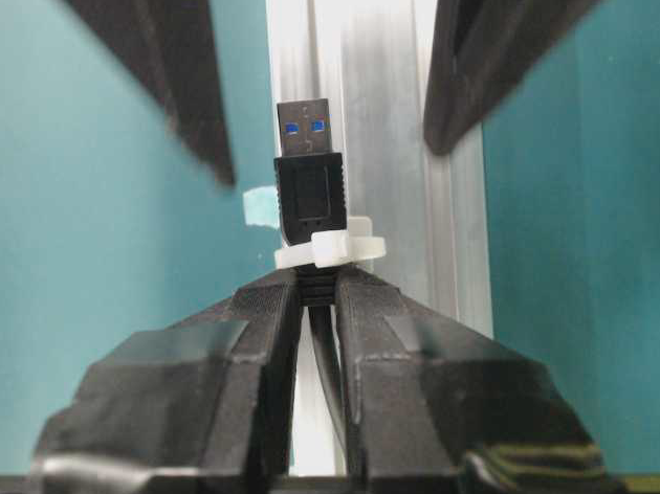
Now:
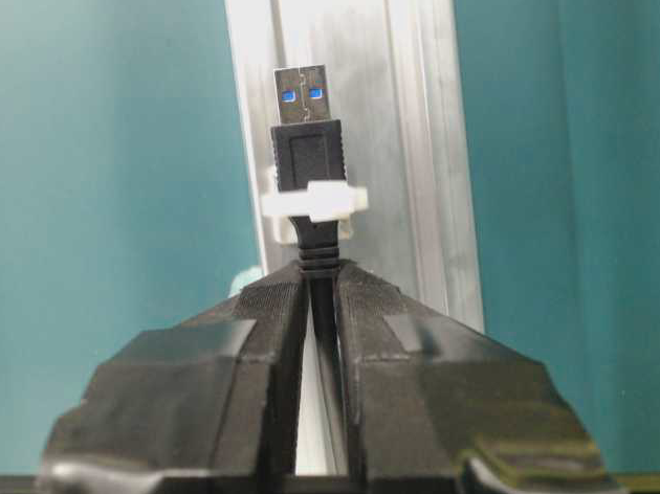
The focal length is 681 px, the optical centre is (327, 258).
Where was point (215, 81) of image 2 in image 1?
out of view
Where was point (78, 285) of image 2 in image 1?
out of view
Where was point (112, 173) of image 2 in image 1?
out of view
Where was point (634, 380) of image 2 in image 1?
[626, 56]
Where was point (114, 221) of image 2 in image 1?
out of view
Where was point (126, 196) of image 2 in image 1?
out of view
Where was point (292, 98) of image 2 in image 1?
moved
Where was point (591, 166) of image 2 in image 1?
out of view
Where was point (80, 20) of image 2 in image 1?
out of view
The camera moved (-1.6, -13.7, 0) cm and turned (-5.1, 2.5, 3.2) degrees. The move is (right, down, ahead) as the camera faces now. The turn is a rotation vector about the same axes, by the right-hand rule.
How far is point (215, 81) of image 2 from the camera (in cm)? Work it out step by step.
Same point in image 1: out of view, so can't triangulate
Estimated depth ≈ 20.7 cm
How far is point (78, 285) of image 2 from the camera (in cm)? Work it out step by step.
Same point in image 1: out of view, so can't triangulate
Estimated depth ≈ 20.8 cm
